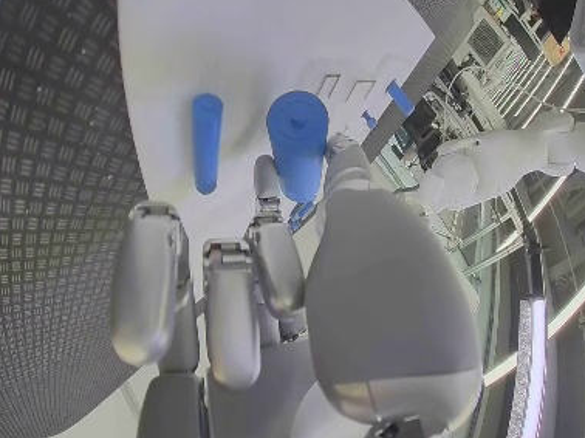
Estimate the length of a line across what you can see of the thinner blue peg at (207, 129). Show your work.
True span: about 5.0 cm
Opposite edges: (207, 93), (207, 194)
Span in pixels = 194 - 93 = 101 px
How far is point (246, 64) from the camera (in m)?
0.093
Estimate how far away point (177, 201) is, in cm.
12.4
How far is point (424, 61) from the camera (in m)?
0.323
